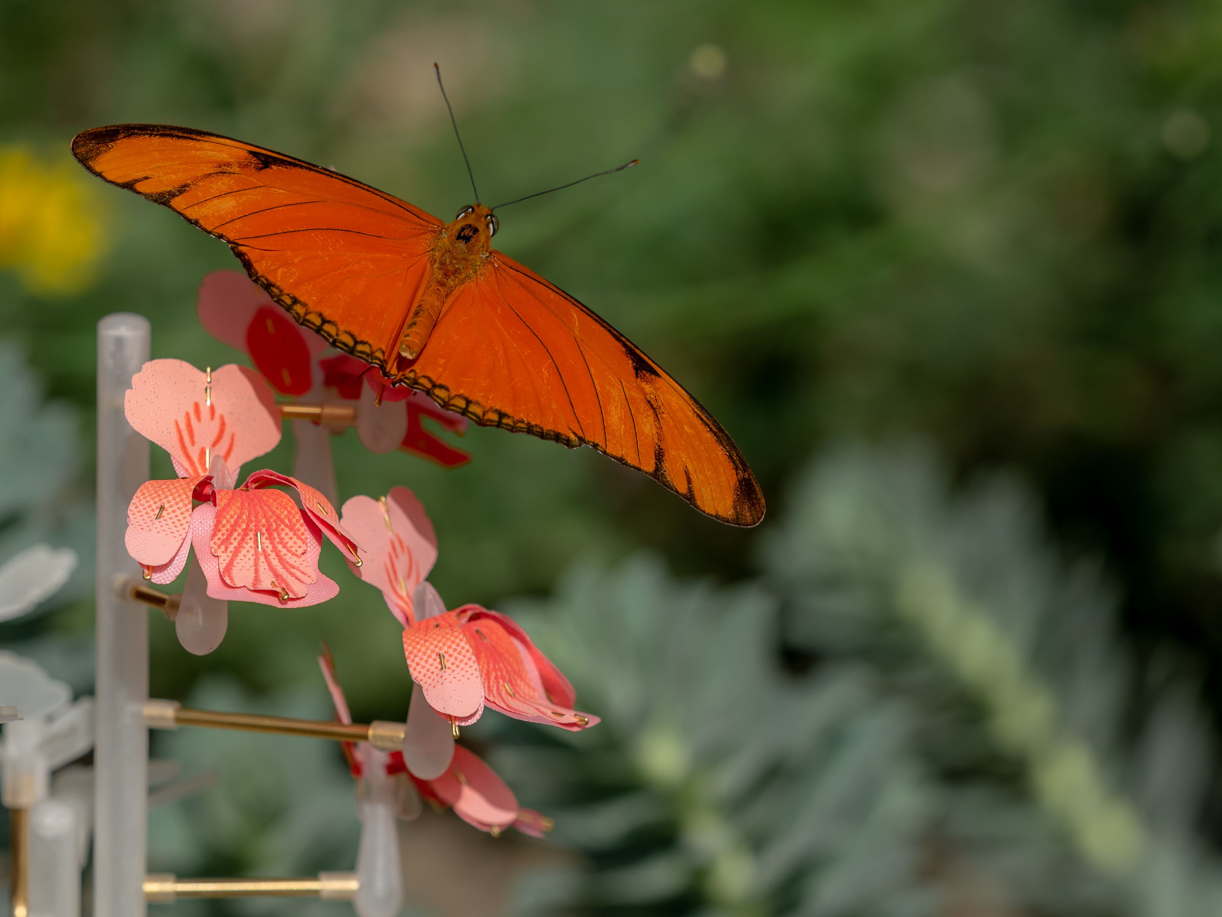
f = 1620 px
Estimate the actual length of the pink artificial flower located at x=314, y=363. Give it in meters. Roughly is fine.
0.04 m
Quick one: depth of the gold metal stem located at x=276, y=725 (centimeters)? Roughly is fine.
18 cm
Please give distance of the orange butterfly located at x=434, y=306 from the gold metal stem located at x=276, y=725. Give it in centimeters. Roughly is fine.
5 cm
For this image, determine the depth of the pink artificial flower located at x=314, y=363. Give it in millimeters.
198 mm
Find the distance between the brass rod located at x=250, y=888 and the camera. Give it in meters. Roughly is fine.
0.18 m
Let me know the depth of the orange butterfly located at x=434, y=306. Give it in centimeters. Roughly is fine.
19 cm
